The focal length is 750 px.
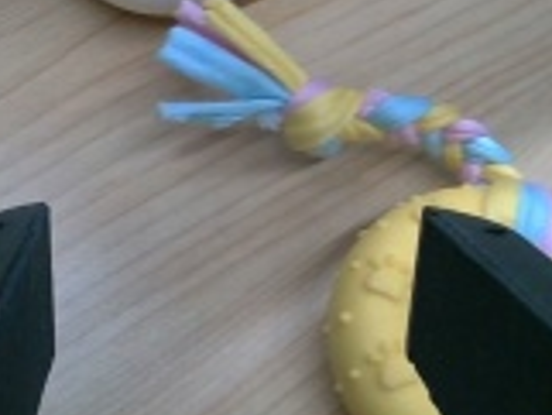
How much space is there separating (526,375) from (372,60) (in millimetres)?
147

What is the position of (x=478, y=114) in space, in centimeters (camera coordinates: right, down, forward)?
(5.4, -2.5, 21.3)

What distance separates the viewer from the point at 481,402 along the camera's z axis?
9.0cm

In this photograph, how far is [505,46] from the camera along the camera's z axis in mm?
229

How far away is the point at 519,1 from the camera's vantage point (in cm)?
23.9

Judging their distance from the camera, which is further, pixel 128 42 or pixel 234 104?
pixel 128 42

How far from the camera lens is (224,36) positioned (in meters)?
0.17

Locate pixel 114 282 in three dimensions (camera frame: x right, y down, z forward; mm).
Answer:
(-38, 18, 170)

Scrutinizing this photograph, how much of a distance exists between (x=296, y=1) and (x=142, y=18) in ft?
0.15

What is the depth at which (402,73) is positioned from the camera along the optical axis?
21.6 centimetres

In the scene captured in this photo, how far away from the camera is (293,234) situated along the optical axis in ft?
0.61

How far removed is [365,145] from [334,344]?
6.4 centimetres

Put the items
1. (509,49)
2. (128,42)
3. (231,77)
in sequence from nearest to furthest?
(231,77) < (128,42) < (509,49)

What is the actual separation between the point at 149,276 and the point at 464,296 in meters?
0.10

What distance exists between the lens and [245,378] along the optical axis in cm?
16.5

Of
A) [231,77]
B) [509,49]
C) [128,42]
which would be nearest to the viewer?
[231,77]

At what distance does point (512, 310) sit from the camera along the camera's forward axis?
0.276 ft

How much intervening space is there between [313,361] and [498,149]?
2.68 inches

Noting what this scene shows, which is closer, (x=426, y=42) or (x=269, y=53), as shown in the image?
(x=269, y=53)

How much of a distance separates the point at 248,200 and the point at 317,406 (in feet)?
0.17

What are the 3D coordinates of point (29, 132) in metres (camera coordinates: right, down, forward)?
(-0.063, -0.019, 0.184)

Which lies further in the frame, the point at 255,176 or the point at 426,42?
the point at 426,42

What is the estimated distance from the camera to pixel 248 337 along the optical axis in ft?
0.56
